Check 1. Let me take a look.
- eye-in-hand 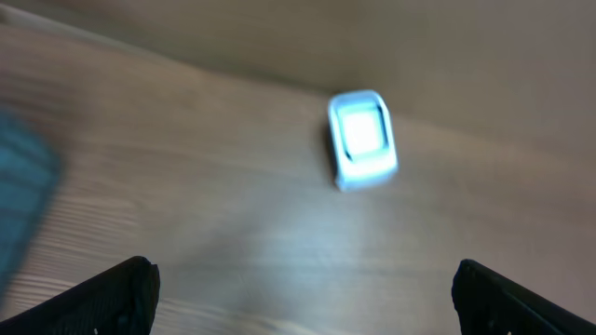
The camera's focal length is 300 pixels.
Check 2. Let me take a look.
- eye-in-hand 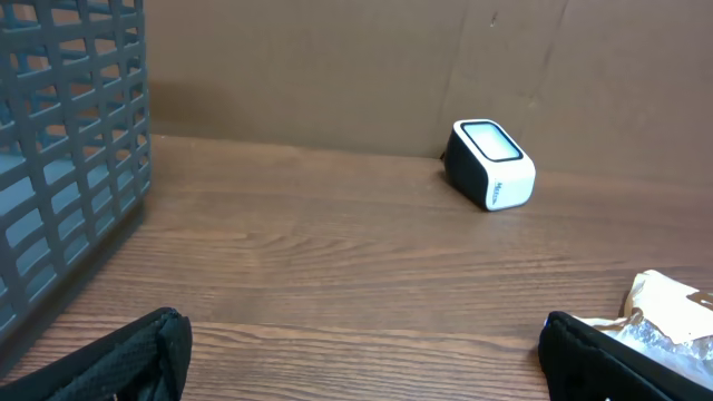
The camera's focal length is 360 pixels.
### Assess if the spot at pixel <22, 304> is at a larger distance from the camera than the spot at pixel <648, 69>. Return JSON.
{"estimate": false}

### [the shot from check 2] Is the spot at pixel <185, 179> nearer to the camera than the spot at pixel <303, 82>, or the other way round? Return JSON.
{"estimate": "spot at pixel <185, 179>"}

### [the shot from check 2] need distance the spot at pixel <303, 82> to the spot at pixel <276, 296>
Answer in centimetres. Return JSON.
{"estimate_cm": 36.7}

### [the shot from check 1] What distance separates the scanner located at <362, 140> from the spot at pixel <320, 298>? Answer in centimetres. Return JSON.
{"estimate_cm": 24.1}

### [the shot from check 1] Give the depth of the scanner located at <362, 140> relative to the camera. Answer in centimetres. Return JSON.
{"estimate_cm": 44.9}

